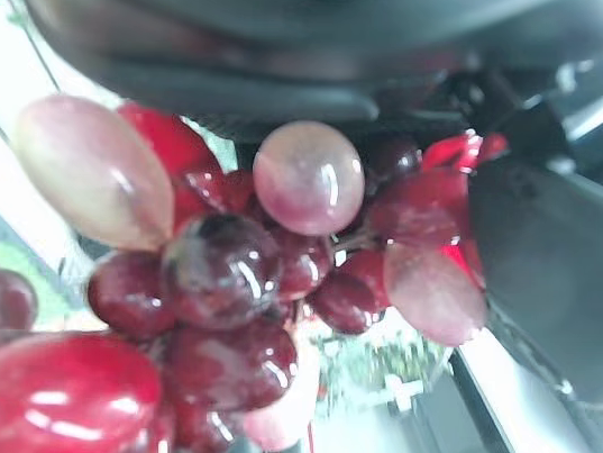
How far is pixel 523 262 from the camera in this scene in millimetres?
58

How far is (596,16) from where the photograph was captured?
0.040m

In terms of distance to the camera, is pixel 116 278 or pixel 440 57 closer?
pixel 440 57

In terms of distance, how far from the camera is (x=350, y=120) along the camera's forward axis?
2.51 inches

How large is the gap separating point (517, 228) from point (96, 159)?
79 millimetres

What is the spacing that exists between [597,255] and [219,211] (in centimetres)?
7.3

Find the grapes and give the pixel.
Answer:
[215, 297]

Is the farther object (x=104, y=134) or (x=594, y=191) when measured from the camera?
(x=104, y=134)

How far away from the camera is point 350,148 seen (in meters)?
0.075

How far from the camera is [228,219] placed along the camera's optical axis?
7.2 centimetres

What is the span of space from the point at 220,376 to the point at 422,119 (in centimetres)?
6.6

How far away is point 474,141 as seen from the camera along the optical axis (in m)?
0.084

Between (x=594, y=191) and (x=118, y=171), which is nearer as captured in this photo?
(x=594, y=191)

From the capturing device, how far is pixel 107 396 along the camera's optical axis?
6.4 centimetres

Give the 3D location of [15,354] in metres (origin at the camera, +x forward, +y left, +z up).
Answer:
(0.065, 0.052, -0.024)

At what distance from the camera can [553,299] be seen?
5.5cm

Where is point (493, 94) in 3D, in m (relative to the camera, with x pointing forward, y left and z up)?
(0.051, -0.029, 0.020)

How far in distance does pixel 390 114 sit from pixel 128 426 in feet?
0.244
